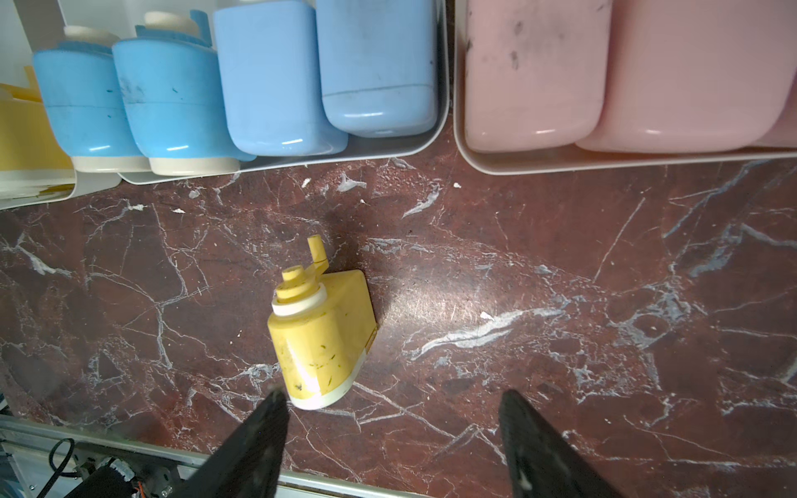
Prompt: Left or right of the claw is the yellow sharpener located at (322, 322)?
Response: Left.

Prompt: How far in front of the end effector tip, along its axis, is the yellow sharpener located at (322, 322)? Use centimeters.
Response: Roughly 7.3 centimetres.

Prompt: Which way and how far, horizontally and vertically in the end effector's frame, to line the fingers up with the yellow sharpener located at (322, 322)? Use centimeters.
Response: 4.5 centimetres to the left, 3.0 centimetres down.

